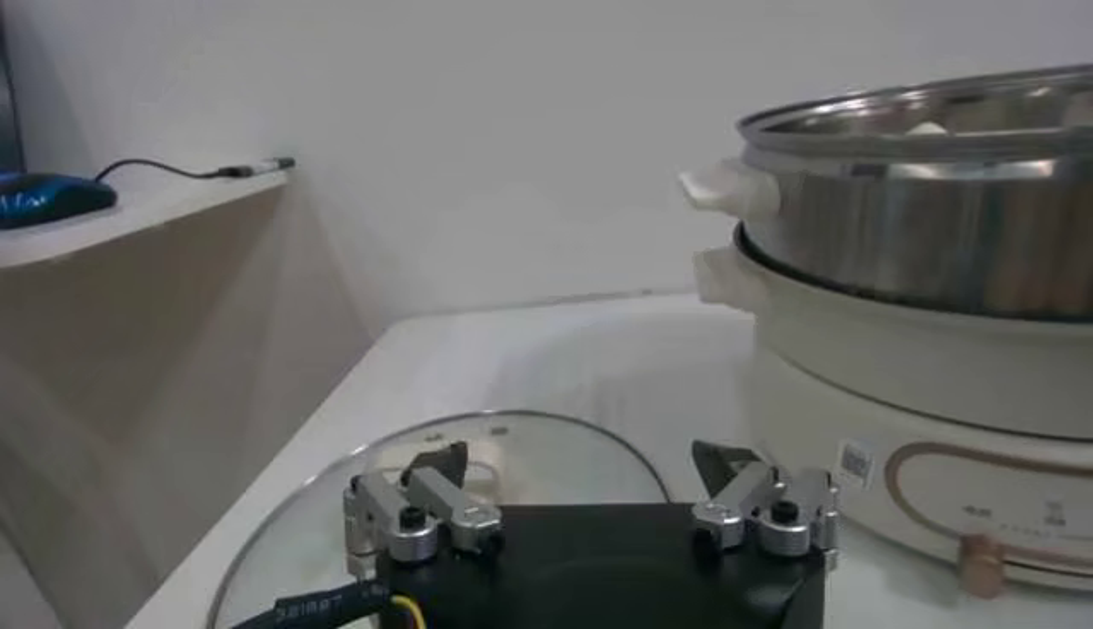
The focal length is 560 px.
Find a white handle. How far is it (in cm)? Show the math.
Pixel: (730, 188)
Edge pixels: (683, 188), (777, 188)
Size in pixels = 777 - 683 = 94 px
Actual size ≈ 5.1 cm
Depth = focal length · actual size / size in pixels = 560 · 5.1 / 94 = 30.4 cm
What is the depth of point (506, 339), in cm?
63.7
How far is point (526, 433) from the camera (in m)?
0.45
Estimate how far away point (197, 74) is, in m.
0.66
